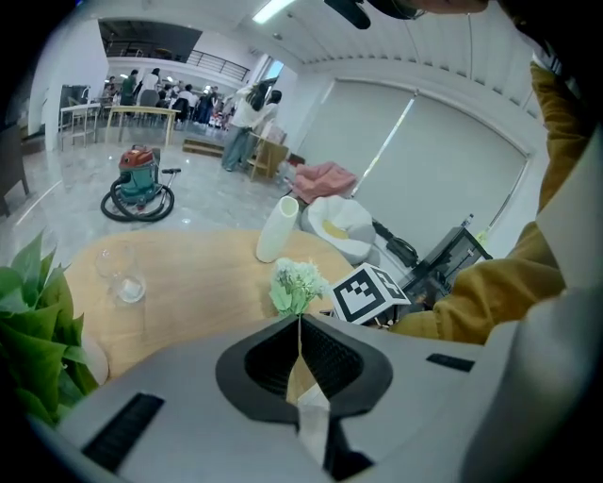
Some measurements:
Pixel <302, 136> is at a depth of 271.7 centimetres.
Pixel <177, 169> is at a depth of 140.0 centimetres.
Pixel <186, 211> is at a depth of 103.9 centimetres.
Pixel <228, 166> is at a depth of 212.5 centimetres.
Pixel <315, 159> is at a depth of 260.2 centimetres.
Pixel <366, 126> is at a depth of 182.5 centimetres.
